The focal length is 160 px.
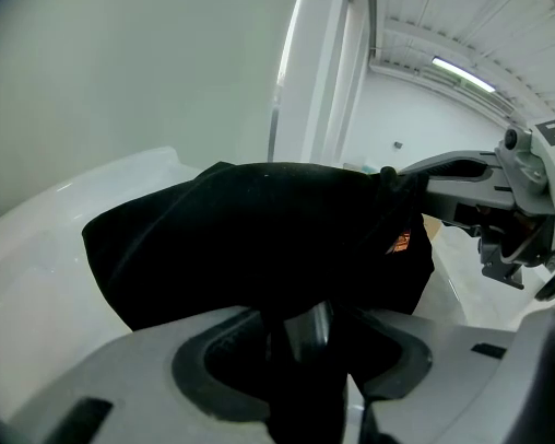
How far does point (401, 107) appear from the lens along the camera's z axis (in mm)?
2449

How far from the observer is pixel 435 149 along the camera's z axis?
2439mm

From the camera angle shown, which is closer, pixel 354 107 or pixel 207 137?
pixel 207 137

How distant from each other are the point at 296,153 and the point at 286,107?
288 mm

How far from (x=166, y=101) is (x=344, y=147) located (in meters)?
2.798

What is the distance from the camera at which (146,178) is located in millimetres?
269

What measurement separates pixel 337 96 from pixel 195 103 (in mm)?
1680

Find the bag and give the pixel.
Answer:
[247,249]

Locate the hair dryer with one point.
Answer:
[307,330]

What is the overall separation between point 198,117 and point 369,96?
3845mm

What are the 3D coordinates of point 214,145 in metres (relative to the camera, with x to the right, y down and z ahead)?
(-0.238, -0.280, 0.574)

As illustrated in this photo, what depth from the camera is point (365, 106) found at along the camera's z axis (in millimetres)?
2782

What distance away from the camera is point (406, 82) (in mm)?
2139

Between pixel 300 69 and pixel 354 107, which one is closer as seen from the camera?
pixel 300 69

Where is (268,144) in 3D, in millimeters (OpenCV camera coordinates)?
(-61, -447, 913)

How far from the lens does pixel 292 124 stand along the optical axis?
0.914 m

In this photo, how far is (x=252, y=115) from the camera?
0.693 m

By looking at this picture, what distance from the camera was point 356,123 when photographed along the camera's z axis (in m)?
3.012

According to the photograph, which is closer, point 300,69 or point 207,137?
point 207,137
